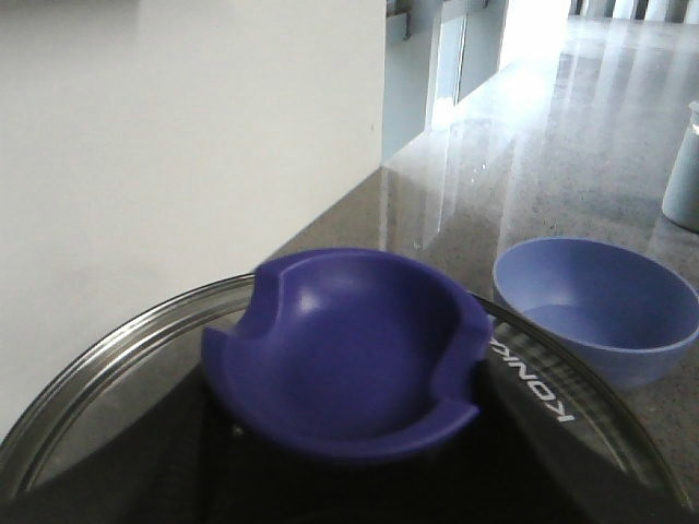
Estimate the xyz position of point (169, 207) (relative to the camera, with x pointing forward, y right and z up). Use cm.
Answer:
(41.9, -14.0, 2.5)

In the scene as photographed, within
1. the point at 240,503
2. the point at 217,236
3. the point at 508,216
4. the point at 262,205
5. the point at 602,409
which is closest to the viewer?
the point at 240,503

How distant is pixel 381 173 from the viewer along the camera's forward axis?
74.9 centimetres

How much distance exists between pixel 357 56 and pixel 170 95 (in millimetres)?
298

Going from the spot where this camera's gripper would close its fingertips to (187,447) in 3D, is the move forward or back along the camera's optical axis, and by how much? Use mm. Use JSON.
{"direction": "back", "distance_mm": 33}

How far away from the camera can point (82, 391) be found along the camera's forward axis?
0.160 metres

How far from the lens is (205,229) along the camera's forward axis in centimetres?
46.2

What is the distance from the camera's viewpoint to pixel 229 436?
0.357 ft

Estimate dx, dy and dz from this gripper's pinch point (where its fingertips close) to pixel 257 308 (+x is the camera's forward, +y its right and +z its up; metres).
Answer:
(0.009, -0.021, 0.017)

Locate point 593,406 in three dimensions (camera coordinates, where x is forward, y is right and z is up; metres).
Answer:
(0.152, 0.068, -0.046)

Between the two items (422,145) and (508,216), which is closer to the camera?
(508,216)

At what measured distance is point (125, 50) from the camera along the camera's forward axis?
353mm

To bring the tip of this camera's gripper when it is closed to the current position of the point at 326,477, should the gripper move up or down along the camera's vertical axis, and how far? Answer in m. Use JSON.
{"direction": "down", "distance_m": 0.021}

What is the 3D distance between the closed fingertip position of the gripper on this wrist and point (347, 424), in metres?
0.010

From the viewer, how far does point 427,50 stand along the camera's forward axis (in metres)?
1.491

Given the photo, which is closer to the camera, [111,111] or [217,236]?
[111,111]

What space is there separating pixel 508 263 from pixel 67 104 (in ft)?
1.117

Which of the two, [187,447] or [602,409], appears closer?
[187,447]

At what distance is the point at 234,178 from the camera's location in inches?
18.97

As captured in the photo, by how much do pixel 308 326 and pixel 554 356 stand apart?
8.6 centimetres

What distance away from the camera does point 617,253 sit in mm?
456

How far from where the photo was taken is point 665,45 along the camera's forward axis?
1546 millimetres

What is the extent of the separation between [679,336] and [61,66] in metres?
0.440

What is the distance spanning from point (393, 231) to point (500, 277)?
189mm

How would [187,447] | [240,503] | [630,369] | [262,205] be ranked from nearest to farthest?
1. [187,447]
2. [240,503]
3. [630,369]
4. [262,205]

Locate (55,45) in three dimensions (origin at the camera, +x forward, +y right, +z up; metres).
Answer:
(0.311, -0.169, 0.111)

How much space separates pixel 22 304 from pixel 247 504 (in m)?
0.273
